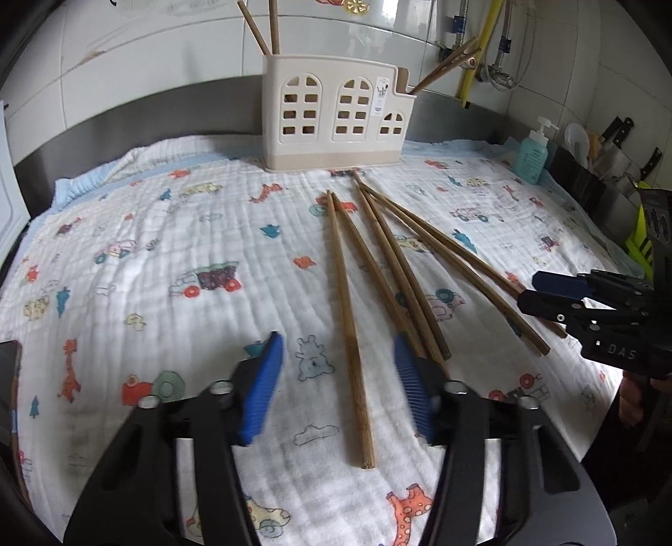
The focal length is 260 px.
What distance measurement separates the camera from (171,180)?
259mm

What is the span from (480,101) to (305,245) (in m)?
0.598

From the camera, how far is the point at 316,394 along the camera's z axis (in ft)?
0.400

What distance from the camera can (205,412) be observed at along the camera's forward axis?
60 millimetres

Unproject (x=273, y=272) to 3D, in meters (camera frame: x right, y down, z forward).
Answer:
(-0.046, 0.001, 0.177)

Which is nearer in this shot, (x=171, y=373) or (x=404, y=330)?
(x=171, y=373)

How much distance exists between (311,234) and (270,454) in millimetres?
163

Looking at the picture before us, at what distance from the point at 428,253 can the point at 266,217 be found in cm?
14.4

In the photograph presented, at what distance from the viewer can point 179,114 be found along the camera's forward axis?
280 mm

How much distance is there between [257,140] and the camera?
1.122 ft

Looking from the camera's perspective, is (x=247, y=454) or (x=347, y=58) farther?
(x=347, y=58)

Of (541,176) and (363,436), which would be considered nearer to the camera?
(363,436)

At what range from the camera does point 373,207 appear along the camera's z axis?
0.244 meters

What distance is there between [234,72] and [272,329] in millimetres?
387

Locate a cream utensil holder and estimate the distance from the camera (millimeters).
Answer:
(336, 122), 264 millimeters

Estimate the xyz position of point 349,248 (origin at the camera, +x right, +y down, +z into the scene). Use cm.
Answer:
(0.8, -1.9, 20.3)

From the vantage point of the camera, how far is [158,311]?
13.9 cm

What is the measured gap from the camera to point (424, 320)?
156 mm

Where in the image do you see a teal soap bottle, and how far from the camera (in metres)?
[531, 157], 0.405 metres
